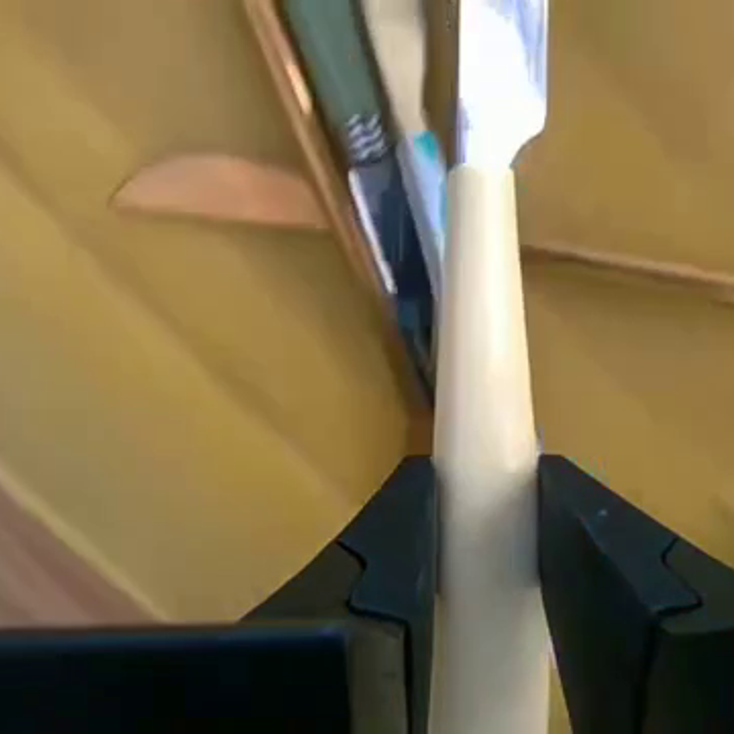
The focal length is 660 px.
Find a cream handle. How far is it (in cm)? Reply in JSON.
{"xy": [492, 639], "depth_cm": 9.3}
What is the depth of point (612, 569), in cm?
6.8
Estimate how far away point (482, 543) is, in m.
0.094
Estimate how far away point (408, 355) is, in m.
0.154
